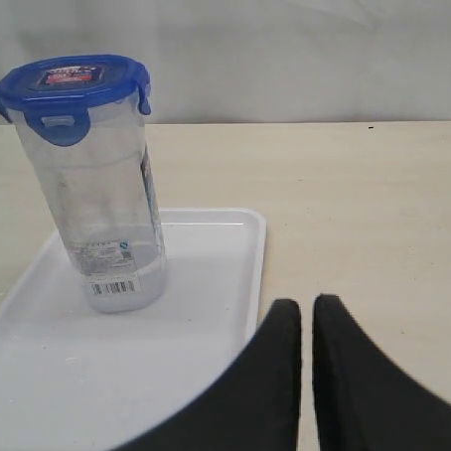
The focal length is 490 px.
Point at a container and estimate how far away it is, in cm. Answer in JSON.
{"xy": [76, 108], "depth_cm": 28.3}
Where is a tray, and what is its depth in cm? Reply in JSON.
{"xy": [71, 379], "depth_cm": 33.2}
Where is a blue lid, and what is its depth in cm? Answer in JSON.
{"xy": [64, 84], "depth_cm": 29.7}
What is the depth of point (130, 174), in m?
0.329
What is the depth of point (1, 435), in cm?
29.8
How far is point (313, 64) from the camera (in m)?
0.667
